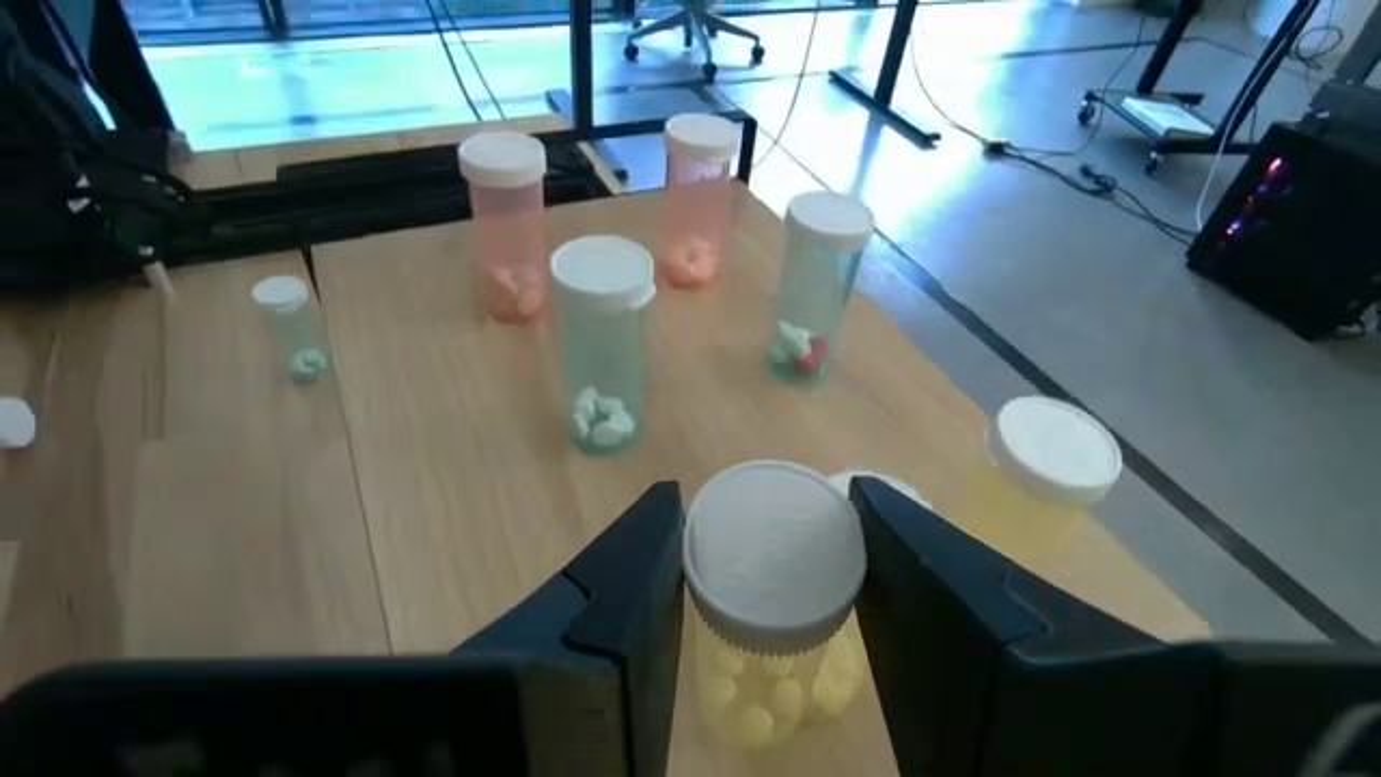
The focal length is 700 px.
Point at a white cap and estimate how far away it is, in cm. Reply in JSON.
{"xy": [1051, 445], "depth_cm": 14.6}
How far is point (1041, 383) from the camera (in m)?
1.822
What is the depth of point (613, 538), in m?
0.084
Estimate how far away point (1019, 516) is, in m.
0.154
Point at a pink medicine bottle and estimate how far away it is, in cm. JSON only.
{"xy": [501, 154], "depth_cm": 21.9}
